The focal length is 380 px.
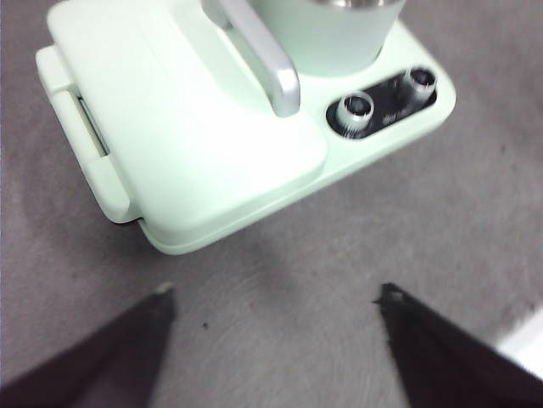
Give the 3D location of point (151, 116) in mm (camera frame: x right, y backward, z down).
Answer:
(-103, -316, -72)

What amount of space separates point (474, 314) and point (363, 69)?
27.1 cm

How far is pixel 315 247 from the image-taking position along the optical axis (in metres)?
0.38

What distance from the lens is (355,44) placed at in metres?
0.36

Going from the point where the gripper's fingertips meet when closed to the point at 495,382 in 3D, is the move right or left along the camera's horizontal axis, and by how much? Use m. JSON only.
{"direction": "right", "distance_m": 0.038}

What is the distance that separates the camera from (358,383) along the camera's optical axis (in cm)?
33.4

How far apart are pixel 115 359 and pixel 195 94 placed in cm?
27.8

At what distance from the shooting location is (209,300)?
0.35 meters

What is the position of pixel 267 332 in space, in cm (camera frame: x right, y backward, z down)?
(-0.9, -34.2, 11.4)

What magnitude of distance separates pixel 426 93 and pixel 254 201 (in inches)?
8.58

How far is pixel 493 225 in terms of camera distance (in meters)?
0.42

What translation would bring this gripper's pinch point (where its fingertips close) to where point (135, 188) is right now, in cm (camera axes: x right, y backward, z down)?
(-10.9, -16.8, -4.2)

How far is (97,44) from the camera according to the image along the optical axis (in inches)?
13.38

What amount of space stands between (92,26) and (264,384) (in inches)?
13.68

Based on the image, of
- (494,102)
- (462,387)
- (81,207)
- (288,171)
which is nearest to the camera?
(462,387)

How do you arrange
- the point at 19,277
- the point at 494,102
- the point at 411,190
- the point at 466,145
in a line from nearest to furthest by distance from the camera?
the point at 19,277 → the point at 411,190 → the point at 466,145 → the point at 494,102

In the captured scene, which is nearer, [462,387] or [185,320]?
[462,387]

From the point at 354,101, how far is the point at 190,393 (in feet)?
0.97

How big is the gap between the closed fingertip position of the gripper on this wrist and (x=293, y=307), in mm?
240

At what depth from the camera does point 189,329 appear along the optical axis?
0.33m

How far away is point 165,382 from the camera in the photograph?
315 mm

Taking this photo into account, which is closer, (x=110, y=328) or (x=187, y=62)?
(x=110, y=328)

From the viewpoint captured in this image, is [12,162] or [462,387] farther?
[12,162]

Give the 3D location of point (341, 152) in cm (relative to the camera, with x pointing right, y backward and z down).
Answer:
(6.0, -36.4, -4.9)

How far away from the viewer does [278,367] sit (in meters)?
0.33

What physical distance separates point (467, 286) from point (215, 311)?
249mm

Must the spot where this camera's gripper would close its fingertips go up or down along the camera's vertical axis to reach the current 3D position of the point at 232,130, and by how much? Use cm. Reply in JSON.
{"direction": "up", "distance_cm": 9.1}
